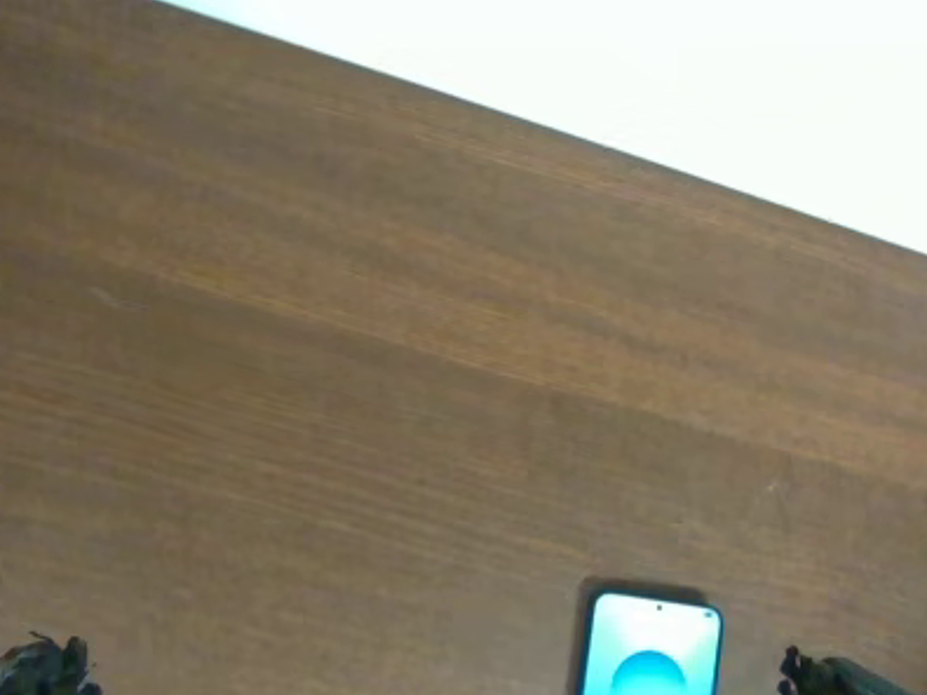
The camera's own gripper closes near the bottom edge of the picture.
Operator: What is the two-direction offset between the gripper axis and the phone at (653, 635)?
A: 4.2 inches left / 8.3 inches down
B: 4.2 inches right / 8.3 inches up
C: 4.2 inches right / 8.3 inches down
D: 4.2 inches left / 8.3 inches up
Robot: C: 4.2 inches right / 8.3 inches down
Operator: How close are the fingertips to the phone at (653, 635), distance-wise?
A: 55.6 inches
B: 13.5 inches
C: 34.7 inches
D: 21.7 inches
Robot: B: 13.5 inches
